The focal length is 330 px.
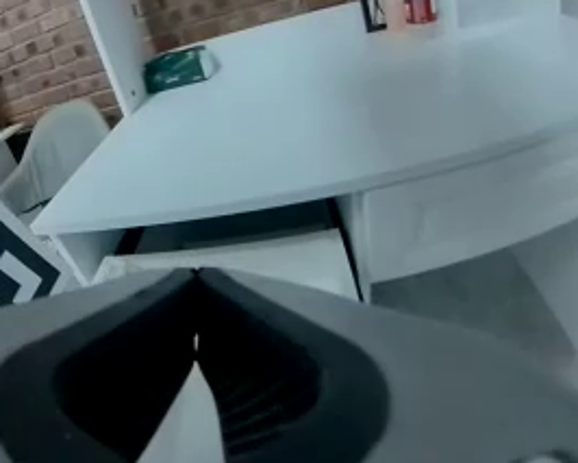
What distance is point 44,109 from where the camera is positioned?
2.852 feet

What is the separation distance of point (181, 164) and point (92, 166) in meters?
0.17

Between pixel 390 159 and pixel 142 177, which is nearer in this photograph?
pixel 390 159

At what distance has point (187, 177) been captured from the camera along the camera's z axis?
15.13 inches

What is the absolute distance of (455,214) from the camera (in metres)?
0.38

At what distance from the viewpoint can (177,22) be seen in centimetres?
74.5

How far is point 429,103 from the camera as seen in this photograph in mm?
409

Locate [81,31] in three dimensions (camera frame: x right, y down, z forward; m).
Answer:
(-0.617, -0.569, 0.714)

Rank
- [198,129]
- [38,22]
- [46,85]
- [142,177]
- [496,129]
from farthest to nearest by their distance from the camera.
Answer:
[46,85], [38,22], [198,129], [142,177], [496,129]

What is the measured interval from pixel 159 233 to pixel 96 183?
0.769 feet

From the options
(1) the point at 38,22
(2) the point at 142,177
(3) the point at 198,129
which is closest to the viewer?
(2) the point at 142,177

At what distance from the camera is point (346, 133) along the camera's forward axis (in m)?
0.40

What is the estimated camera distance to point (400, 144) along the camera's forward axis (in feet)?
1.17

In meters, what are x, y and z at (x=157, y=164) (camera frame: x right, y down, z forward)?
(-0.180, -0.086, 0.425)

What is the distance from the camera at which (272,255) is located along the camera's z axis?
1.527ft

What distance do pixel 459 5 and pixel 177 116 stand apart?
2.383 feet

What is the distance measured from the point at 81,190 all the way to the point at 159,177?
0.412ft

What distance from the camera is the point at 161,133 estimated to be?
508 mm

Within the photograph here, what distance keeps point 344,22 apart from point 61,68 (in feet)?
2.94

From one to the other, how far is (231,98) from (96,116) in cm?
49.1

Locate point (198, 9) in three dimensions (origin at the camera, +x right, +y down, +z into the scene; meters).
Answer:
(-0.228, -0.599, 0.729)

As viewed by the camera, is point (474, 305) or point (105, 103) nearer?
point (474, 305)

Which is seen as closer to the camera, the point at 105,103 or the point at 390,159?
the point at 390,159
